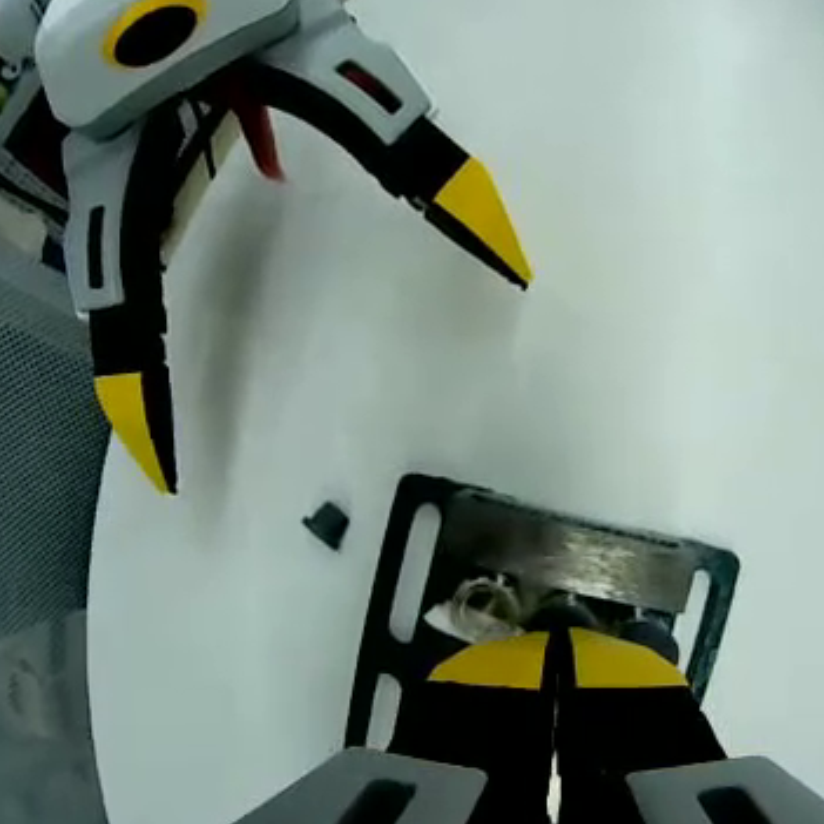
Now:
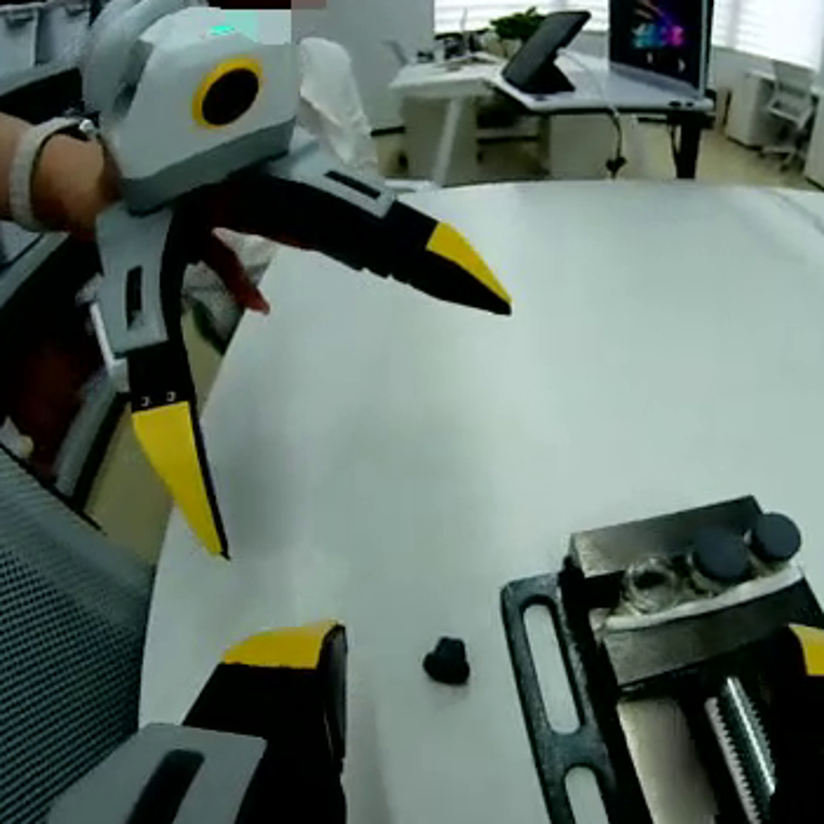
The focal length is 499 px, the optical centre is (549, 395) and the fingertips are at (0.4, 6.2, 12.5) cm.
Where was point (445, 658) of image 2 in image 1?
[321, 526]
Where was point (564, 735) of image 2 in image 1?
[395, 641]
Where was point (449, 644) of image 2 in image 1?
[330, 513]
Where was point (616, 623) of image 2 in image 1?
[438, 621]
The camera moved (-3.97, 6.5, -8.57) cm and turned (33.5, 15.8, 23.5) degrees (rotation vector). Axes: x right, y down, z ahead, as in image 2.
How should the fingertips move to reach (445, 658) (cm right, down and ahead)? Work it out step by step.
Match in image 1: (321, 526)
Lens distortion: significant, but it mostly cancels in the depth
With the camera's turn undone = (321, 526) rotated by (-33.5, -15.8, -23.5) degrees = (137, 1292)
Parallax in y = 1292 − 658 = 634 px
Pixels from centre = 1292 − 395 = 897 px
Depth = (focal length × move down − pixels from centre × move ahead) ÷ parallax = (499 × 6.5 − 897 × (-8.57)) ÷ 634 = (3243.5 − (-7687.29)) ÷ 634 = 10930.79 ÷ 634 = 17.2 cm
Right of the camera ≈ -4.0 cm
Down from the camera ≈ 10.2 cm
Offset = (right, down, depth) − fingertips = (-4.0, 10.2, 17.2) − (0.4, 6.2, 12.5) = (-4.4, 4.0, 4.7) cm
Between the fingers? no
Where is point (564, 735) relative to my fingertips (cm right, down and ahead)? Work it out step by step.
Match in image 1: (395, 641)
Lens distortion: significant, but it mostly cancels in the depth
With the camera's turn undone = (395, 641) rotated by (-33.5, -15.8, -23.5) degrees = (343, 1545)
Parallax in y = 1545 − 735 = 810 px
Pixels from centre = 1545 − 395 = 1150 px
Depth = (focal length × move down − pixels from centre × move ahead) ÷ parallax = (499 × 6.5 − 1150 × (-8.57)) ÷ 810 = (3243.5 − (-9855.5)) ÷ 810 = 13099 ÷ 810 = 16.2 cm
Right of the camera ≈ 0.6 cm
Down from the camera ≈ 13.3 cm
Offset = (right, down, depth) − fingertips = (0.6, 13.3, 16.2) − (0.4, 6.2, 12.5) = (0.2, 7.1, 3.7) cm
Between the fingers? no
